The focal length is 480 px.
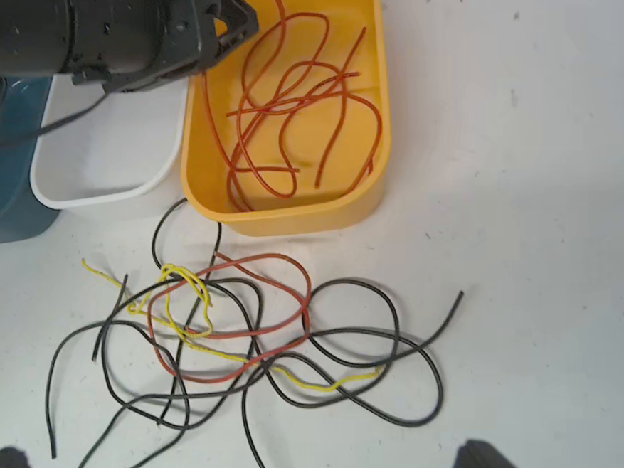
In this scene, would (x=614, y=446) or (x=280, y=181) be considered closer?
(x=614, y=446)

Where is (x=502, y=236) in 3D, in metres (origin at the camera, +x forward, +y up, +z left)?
(0.366, 0.000, -0.127)

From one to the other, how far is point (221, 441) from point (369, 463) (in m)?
0.105

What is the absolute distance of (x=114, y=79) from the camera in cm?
26.2

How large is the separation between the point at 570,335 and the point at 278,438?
19.5 centimetres

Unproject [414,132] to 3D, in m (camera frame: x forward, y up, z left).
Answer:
(0.415, 0.080, -0.081)

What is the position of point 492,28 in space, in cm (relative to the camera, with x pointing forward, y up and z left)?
(43.6, 16.6, -14.8)

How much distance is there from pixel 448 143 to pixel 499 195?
0.179 ft

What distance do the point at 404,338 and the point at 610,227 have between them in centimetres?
14.5

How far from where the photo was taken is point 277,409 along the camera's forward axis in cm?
35.6

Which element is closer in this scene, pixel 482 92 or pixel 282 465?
pixel 282 465

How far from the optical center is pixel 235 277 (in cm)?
39.9

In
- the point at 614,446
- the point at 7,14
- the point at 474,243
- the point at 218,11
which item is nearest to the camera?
the point at 7,14

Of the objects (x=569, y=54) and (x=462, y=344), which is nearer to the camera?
(x=462, y=344)

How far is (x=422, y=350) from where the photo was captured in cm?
34.5

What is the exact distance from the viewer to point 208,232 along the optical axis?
427mm

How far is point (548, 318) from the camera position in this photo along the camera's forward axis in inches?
13.34

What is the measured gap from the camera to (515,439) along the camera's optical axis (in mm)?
318

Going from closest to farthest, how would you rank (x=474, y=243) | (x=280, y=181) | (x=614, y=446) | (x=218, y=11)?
(x=218, y=11)
(x=614, y=446)
(x=474, y=243)
(x=280, y=181)

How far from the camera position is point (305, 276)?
38.3 centimetres

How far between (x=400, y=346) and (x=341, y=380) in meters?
0.046

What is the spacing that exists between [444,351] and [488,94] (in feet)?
0.646

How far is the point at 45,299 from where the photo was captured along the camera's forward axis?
0.445 metres
